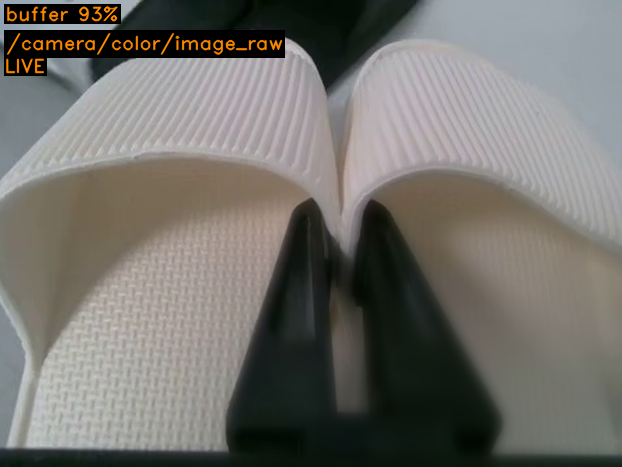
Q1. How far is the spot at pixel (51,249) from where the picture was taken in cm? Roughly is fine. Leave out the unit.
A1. 15

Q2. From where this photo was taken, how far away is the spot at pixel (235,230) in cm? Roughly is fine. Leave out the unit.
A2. 17

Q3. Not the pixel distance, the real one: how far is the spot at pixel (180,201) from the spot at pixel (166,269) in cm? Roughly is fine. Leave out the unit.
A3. 3

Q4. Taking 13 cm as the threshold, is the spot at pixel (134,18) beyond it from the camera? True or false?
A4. True

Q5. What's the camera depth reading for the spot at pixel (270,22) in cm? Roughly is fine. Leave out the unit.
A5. 30

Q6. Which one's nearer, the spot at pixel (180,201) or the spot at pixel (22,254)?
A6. spot at pixel (22,254)

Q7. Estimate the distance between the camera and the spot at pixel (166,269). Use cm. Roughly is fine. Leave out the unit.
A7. 16

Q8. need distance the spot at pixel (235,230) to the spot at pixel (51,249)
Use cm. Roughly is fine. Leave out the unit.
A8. 7

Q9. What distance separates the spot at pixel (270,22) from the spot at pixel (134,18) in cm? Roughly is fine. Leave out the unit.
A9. 10

